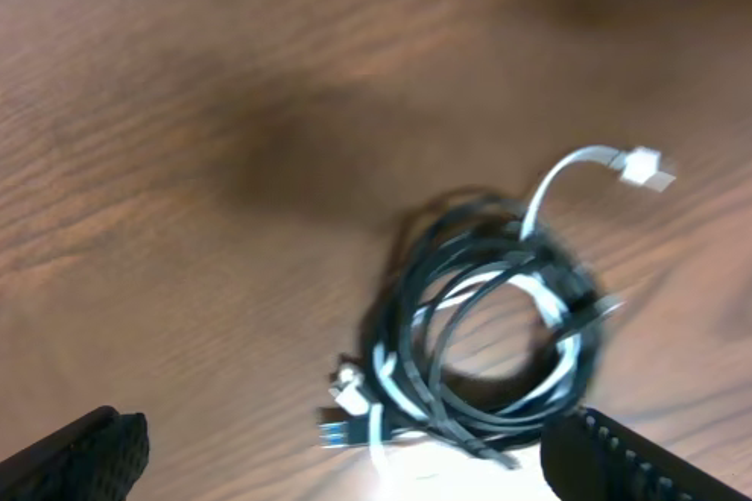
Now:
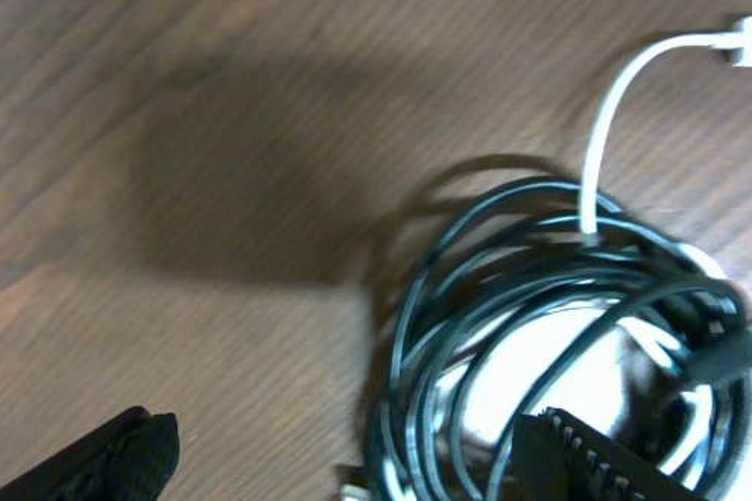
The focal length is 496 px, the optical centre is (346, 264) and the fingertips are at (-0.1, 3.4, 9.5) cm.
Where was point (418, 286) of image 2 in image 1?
[419, 251]
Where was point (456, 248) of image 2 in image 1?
[448, 231]
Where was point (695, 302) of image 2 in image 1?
[574, 283]
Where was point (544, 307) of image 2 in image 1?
[490, 264]
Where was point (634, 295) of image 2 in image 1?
[535, 266]
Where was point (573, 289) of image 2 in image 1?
[503, 256]
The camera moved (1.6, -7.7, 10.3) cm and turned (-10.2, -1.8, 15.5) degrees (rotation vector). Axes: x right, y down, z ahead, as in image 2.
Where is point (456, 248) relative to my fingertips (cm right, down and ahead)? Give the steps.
Match in image 1: (448, 231)
Lens distortion: small
With the camera's turn undone = (448, 231) rotated by (10.2, 1.8, -15.5) degrees = (443, 111)
Parallax in y = 111 - 248 = -137 px
Pixels from centre = 111 - 264 = -153 px
Depth = (focal length × move down - pixels from centre × move ahead) / parallax = (496 × (-7.7) - (-153) × 10.3) / (-137) = (-3819.2 - (-1575.9)) / (-137) = -2243.3 / (-137) = 16.4 cm
Right of the camera = (x - centre x) × depth / focal length = (456 - 346) × 16.4 / 496 = 3.6 cm
Down from the camera = (y - centre y) × depth / focal length = (248 - 264) × 16.4 / 496 = -0.5 cm
From the fingertips = (right, down, depth) - fingertips = (3.6, -0.5, 16.4) - (-0.1, 3.4, 9.5) = (3.7, -3.9, 6.9) cm
Would closing now pinch that exact spot? no
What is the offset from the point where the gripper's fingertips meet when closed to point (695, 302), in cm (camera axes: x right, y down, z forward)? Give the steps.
Match in image 1: (574, 283)
Lens distortion: small
With the camera's turn undone = (574, 283) rotated by (10.2, 1.8, -15.5) degrees = (582, 128)
Parallax in y = 128 - 302 = -174 px
Pixels from centre = 128 - 264 = -136 px
Depth = (focal length × move down - pixels from centre × move ahead) / parallax = (496 × (-7.7) - (-136) × 10.3) / (-174) = (-3819.2 - (-1400.8)) / (-174) = -2418.4 / (-174) = 13.9 cm
Right of the camera = (x - centre x) × depth / focal length = (695 - 346) × 13.9 / 496 = 9.8 cm
Down from the camera = (y - centre y) × depth / focal length = (302 - 264) × 13.9 / 496 = 1.1 cm
From the fingertips = (right, down, depth) - fingertips = (9.8, 1.1, 13.9) - (-0.1, 3.4, 9.5) = (9.9, -2.3, 4.4) cm
Would closing now pinch that exact spot? no
